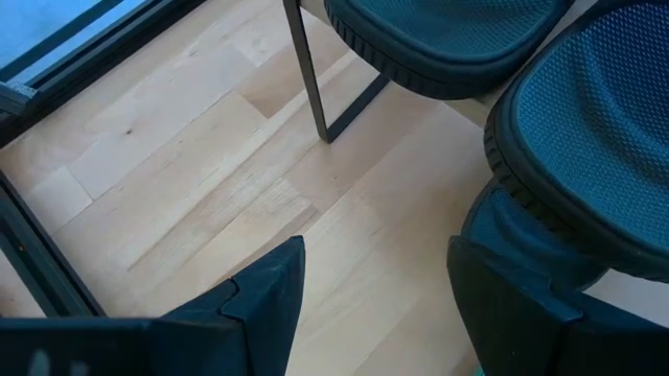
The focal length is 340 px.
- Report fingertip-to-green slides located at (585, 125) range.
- 71 mm
